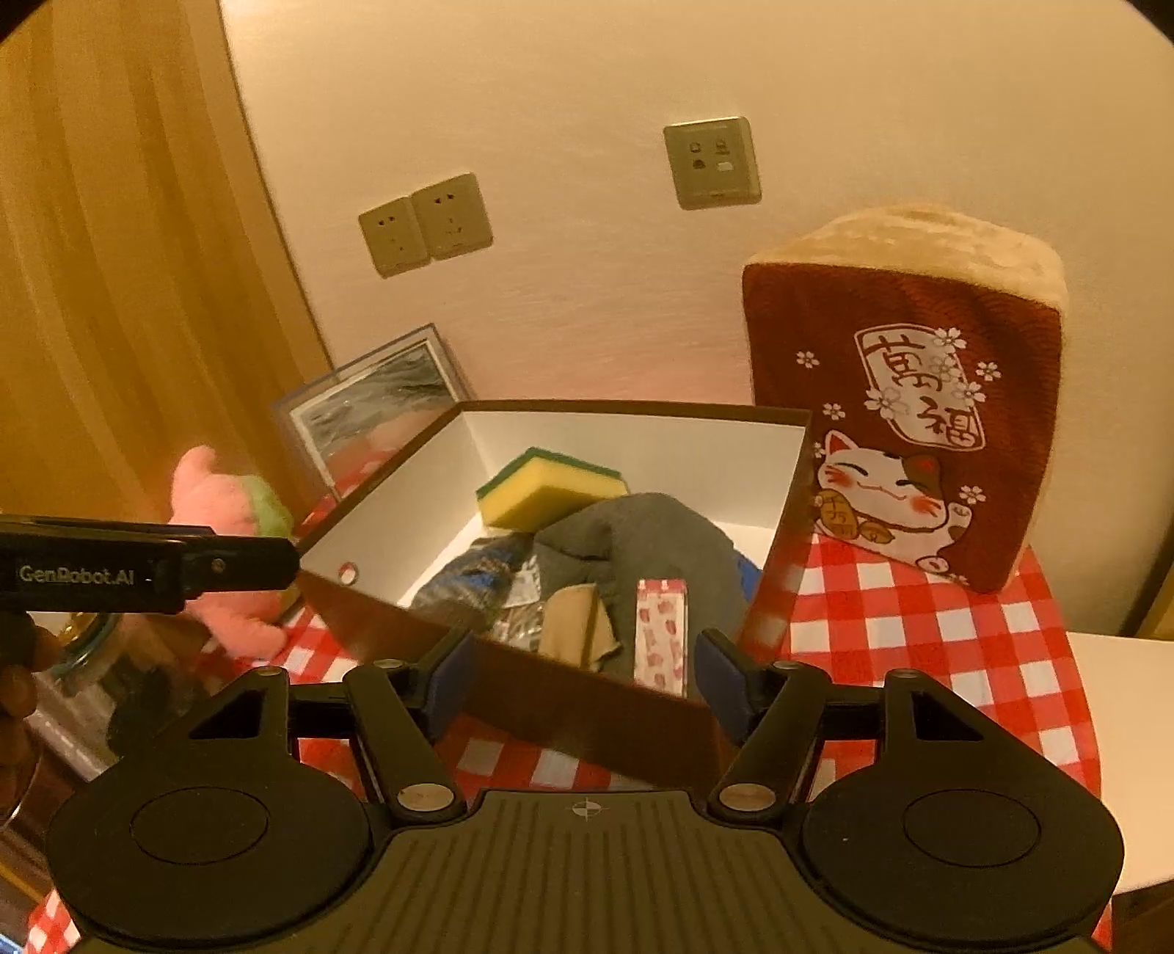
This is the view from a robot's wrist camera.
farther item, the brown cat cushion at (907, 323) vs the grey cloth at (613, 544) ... grey cloth
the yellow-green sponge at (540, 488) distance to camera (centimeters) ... 40
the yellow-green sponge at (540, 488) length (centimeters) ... 10
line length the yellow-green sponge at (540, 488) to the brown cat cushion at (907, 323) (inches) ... 11
